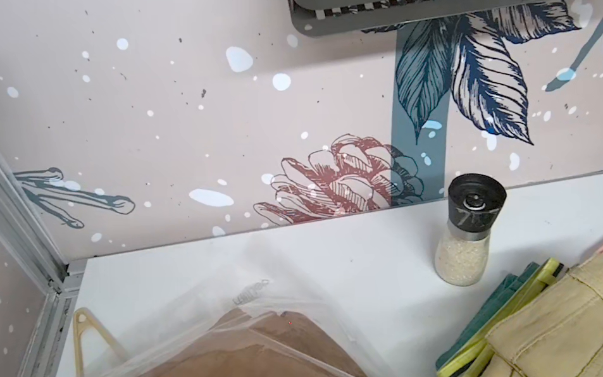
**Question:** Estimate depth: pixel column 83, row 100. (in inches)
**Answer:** 21.2 inches

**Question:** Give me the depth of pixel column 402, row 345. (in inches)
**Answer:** 19.7 inches

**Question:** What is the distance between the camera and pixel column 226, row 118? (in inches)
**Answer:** 23.0 inches

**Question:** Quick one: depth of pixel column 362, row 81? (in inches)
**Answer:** 23.0 inches

